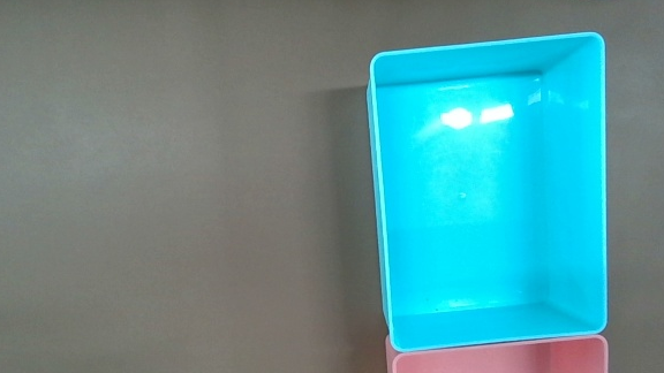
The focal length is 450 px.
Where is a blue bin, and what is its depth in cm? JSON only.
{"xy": [488, 129], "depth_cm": 56.1}
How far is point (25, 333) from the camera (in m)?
0.594
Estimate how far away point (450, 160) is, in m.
0.567
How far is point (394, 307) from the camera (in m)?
0.593
